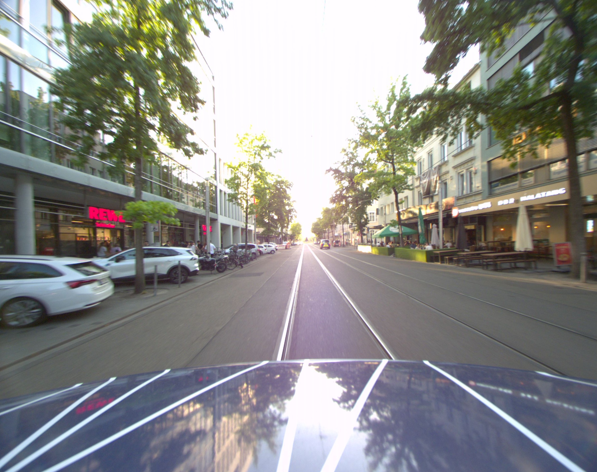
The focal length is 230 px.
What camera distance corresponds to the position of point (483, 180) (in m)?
16.8

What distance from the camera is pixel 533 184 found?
1320 cm

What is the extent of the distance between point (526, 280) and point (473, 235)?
66.3 feet

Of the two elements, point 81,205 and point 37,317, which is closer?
point 37,317

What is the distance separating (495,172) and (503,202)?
479 cm

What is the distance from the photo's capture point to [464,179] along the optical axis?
19676 millimetres

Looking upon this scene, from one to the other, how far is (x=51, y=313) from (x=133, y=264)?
166 inches

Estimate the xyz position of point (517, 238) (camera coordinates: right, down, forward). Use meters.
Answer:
(9.33, 0.10, 9.51)

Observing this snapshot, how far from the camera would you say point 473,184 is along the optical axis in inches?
804

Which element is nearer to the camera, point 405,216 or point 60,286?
point 60,286

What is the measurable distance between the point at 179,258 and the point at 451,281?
434 inches

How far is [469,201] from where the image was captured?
18.4 metres

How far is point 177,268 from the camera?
9.74 metres

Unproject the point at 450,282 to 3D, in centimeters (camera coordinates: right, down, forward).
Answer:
(571, 175, 843)

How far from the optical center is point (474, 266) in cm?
1247

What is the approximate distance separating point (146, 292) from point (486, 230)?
2139 cm

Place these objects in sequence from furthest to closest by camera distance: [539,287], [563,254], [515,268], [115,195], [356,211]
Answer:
[356,211]
[115,195]
[515,268]
[563,254]
[539,287]

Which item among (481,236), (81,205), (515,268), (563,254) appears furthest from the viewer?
(481,236)

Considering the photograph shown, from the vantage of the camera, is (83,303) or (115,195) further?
(115,195)

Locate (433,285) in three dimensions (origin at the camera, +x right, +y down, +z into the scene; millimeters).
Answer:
(4939, 1788, 8199)

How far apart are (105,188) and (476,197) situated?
23736mm

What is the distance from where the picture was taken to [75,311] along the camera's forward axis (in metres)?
5.25

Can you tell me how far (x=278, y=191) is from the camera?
35.4 m
